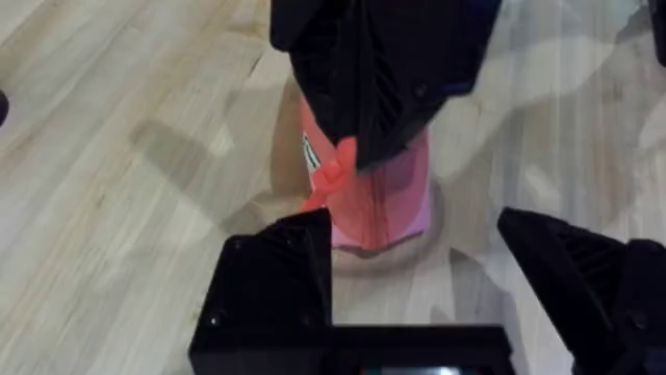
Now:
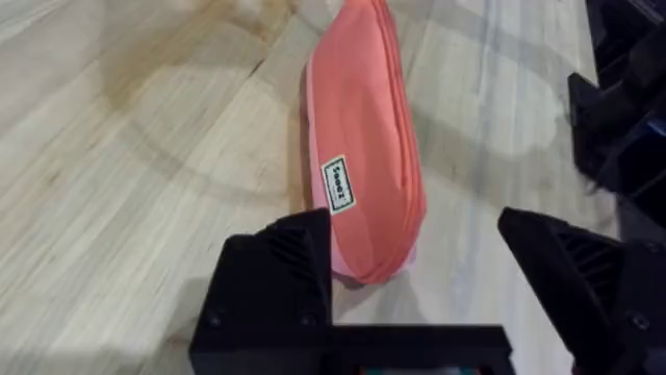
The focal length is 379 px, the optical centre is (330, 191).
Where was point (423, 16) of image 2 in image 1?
out of view
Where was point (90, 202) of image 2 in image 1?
[128, 214]
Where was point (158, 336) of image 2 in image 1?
[190, 314]
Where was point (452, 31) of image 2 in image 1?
out of view
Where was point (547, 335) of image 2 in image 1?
hidden
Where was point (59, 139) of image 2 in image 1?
[101, 169]
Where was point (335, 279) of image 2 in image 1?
[348, 245]
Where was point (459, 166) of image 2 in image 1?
[488, 103]
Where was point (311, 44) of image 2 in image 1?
hidden
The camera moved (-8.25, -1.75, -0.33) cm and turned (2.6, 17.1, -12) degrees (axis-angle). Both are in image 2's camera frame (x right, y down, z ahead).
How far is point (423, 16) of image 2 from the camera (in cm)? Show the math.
Match in image 1: out of view, so can't triangulate
Depth ≈ 48.6 cm
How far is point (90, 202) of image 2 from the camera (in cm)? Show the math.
Match in image 1: (128, 214)
Lens distortion: small
With the camera's turn undone = (128, 214) rotated by (-2.6, -17.1, 12) degrees = (-53, 172)
Parallax in x = -53 − 90 = -143 px
Pixels from centre = -53 − 330 = -383 px
Depth = (focal length × move right − pixels from centre × move ahead) ÷ parallax = (379 × (-8.25) − (-383) × (-0.33)) ÷ (-143) = (-3126.75 − 126.39) ÷ (-143) = -3253.14 ÷ (-143) = 22.7 cm
